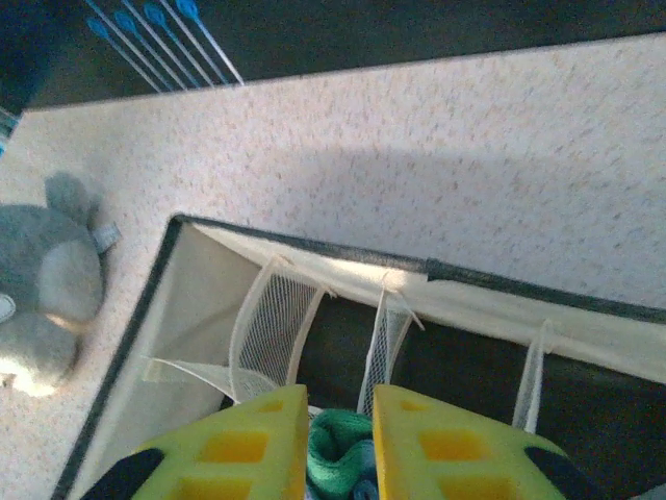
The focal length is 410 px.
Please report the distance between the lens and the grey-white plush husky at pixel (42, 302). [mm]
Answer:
That's 321 mm.
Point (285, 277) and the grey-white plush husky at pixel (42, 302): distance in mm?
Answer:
Around 227 mm.
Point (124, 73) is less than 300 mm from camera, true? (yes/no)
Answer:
no
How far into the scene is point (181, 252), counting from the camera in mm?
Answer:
217 mm.
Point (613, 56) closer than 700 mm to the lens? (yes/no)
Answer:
yes
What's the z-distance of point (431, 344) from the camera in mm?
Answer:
About 243 mm from the camera.
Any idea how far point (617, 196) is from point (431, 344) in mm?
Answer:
I'd say 140 mm.
